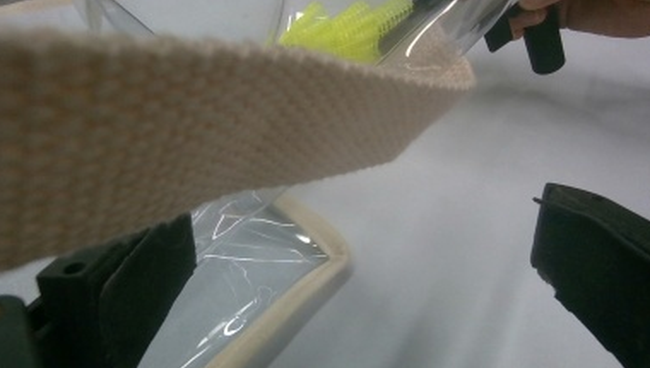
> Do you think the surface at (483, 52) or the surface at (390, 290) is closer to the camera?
The surface at (390, 290).
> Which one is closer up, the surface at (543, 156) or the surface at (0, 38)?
The surface at (0, 38).
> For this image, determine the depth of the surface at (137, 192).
~39 mm.
